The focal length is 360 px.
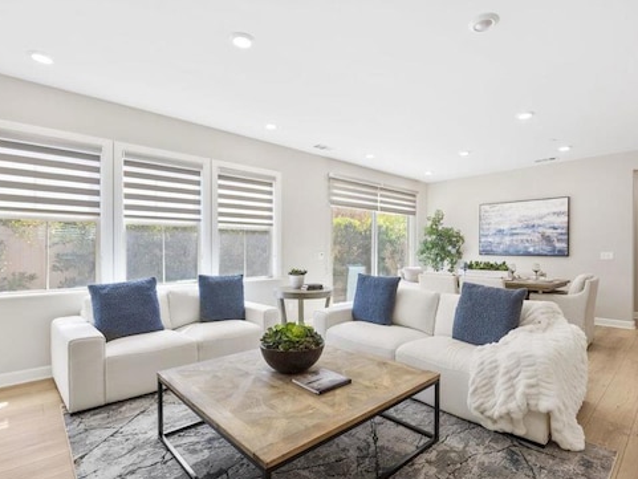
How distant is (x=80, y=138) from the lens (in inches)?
139

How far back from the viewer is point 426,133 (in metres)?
4.42

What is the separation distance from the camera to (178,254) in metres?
4.18

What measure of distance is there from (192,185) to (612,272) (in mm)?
6118

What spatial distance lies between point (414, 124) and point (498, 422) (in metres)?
3.15

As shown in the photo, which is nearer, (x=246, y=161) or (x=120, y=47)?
(x=120, y=47)

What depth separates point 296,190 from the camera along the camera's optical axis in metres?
5.24

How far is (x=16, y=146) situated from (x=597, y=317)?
7.54m

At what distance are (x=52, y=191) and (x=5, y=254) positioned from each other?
65 centimetres

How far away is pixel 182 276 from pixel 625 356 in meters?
5.08

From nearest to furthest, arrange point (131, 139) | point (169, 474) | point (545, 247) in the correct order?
1. point (169, 474)
2. point (131, 139)
3. point (545, 247)

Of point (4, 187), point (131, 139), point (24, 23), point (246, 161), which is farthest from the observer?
point (246, 161)

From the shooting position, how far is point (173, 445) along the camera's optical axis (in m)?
2.21

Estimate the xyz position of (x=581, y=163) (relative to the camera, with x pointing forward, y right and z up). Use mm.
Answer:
(5520, 4239, 1211)

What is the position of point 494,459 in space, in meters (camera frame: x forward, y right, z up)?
(1.94, 1.00, -1.26)

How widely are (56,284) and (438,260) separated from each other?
581 cm

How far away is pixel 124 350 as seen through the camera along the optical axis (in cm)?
283

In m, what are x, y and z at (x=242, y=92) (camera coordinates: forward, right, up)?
(3.37, -0.69, 1.34)

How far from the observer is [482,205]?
670cm

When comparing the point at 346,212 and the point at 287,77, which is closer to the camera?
the point at 287,77

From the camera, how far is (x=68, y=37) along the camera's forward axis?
2.59 metres

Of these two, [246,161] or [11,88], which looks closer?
[11,88]

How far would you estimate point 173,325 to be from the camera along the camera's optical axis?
3.59m
